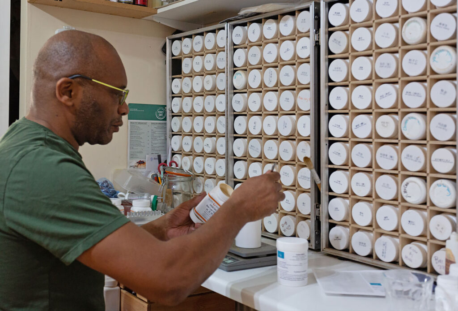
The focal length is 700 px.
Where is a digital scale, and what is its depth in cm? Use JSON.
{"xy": [249, 257], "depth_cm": 181.5}
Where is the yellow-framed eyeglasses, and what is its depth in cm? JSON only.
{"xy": [105, 84], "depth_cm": 151.3}
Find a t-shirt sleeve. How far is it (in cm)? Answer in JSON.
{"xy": [58, 205], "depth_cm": 132.8}
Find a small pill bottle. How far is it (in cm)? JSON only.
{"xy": [210, 203], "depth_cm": 173.7}
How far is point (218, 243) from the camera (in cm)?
142.7
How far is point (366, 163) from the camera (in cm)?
179.2
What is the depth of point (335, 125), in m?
1.863
